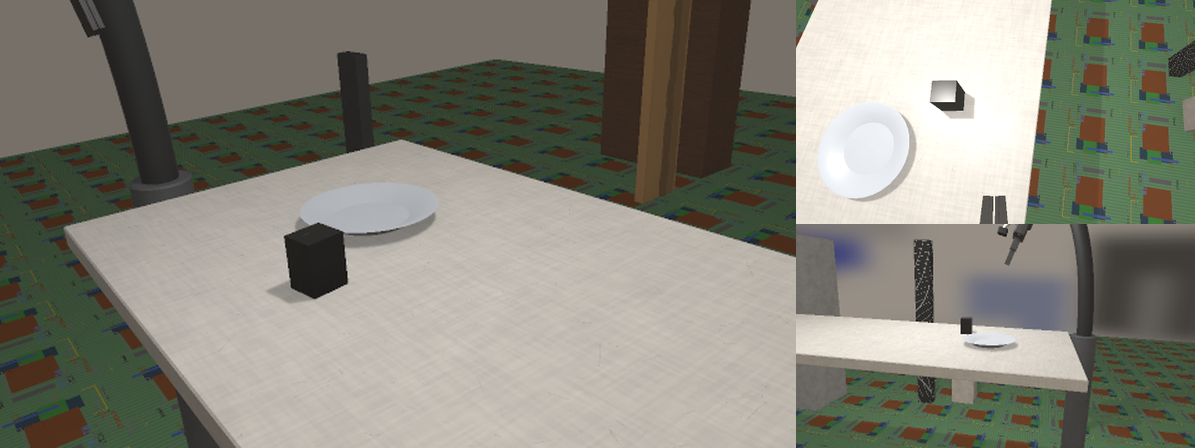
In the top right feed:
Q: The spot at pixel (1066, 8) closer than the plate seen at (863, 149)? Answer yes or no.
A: No
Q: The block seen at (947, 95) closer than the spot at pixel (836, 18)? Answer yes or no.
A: Yes
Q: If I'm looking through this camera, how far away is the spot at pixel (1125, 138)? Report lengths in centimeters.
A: 114.0 centimeters
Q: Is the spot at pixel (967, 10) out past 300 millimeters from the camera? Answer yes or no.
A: Yes
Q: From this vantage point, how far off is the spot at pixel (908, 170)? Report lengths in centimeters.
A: 37.6 centimeters
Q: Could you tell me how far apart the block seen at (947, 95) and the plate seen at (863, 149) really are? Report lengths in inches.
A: 8.0 inches
